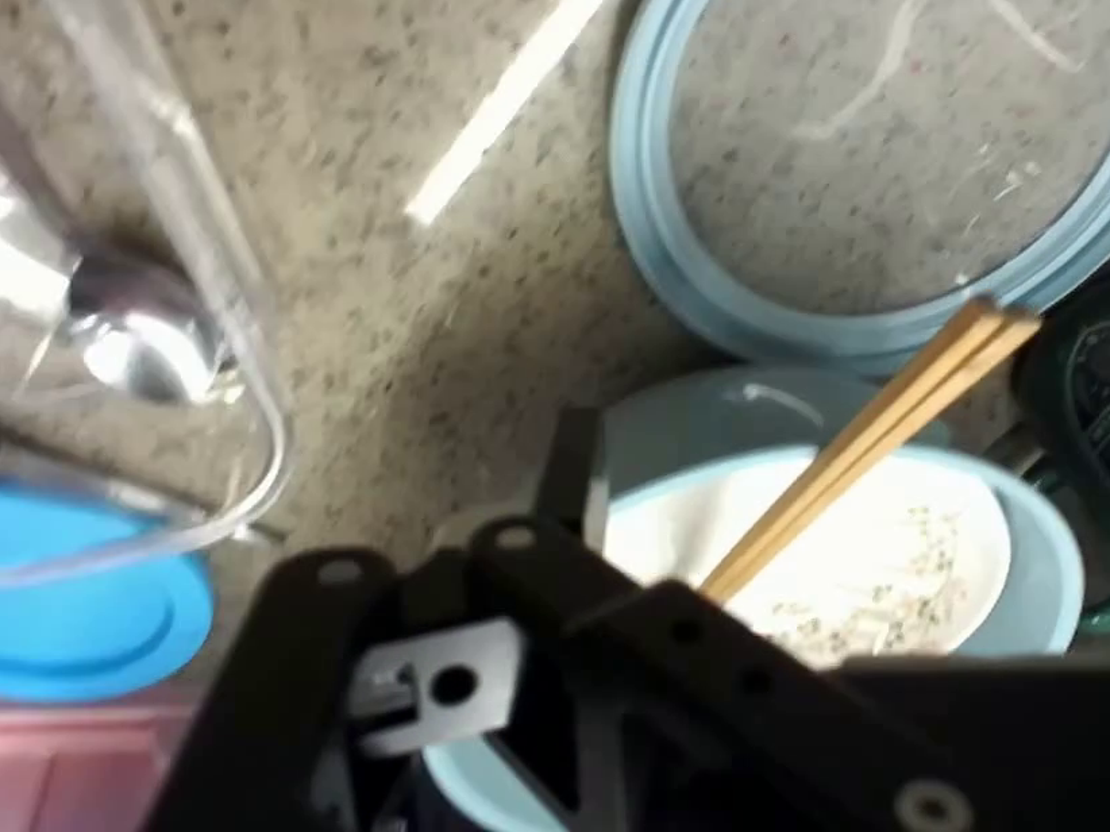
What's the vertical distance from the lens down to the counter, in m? 0.27 m.
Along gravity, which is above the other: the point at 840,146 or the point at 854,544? The point at 854,544.
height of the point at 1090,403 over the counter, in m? 0.05 m.
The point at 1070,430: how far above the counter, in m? 0.05 m.
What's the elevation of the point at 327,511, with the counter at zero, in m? 0.00 m.
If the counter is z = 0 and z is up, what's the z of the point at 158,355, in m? 0.02 m.
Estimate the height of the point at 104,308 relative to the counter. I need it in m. 0.02 m.
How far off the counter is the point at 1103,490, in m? 0.07 m.
